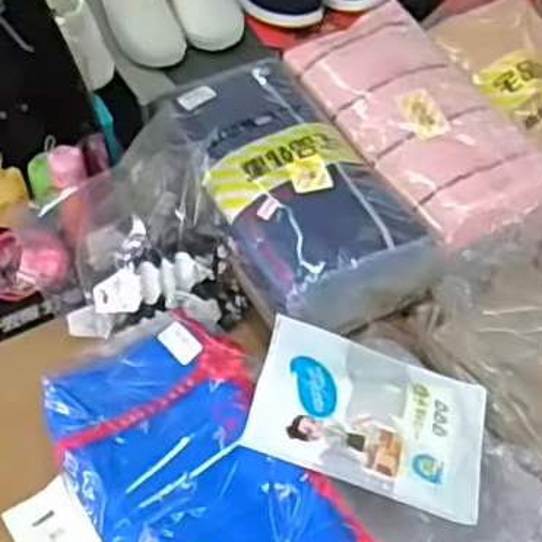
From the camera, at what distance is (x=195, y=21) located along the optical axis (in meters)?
1.11

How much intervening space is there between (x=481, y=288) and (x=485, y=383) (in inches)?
6.13

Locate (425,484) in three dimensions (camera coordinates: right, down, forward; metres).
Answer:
(0.144, 0.199, 0.755)

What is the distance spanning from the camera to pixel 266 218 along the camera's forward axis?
891mm

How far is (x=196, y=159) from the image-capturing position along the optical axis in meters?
0.91

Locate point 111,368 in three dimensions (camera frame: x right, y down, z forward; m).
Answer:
(-0.162, 0.100, 0.824)

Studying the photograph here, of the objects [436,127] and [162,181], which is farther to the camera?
[436,127]

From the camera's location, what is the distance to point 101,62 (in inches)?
39.75

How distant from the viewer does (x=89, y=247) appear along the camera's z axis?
0.90m

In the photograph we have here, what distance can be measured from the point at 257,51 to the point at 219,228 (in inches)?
11.77

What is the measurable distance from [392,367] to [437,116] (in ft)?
1.09

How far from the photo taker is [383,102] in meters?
1.04

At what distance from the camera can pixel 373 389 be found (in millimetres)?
817

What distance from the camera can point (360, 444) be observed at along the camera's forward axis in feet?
2.50

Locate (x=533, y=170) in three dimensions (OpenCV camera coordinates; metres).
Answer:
(0.291, -0.107, 0.969)

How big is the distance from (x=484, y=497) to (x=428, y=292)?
0.26m

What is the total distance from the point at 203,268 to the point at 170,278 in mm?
47

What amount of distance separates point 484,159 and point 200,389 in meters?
0.43

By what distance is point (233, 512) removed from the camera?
28.35 inches
